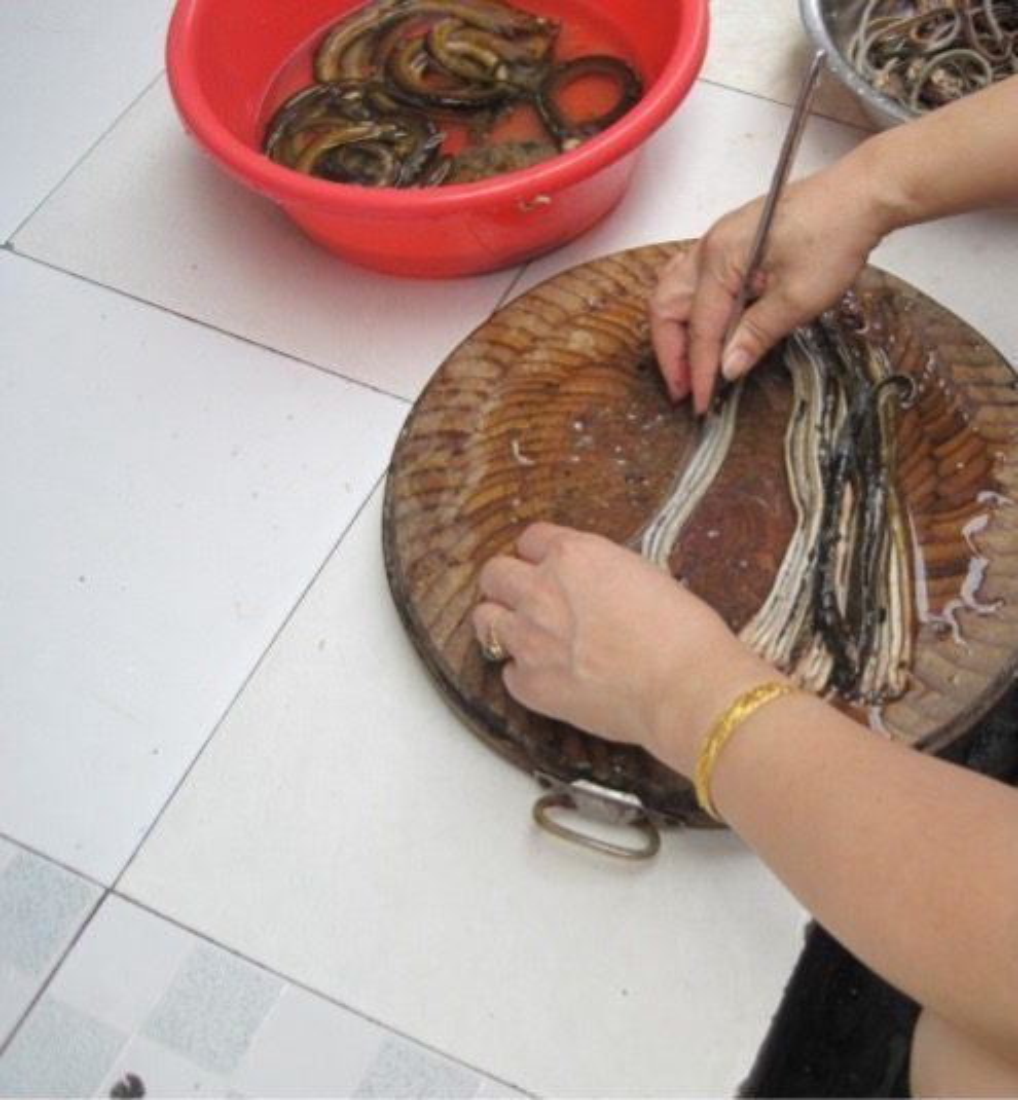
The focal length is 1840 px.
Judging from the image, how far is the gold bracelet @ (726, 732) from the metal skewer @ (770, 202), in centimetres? 31.0
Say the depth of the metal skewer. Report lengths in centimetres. 99.4
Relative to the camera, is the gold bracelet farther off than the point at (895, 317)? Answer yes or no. no
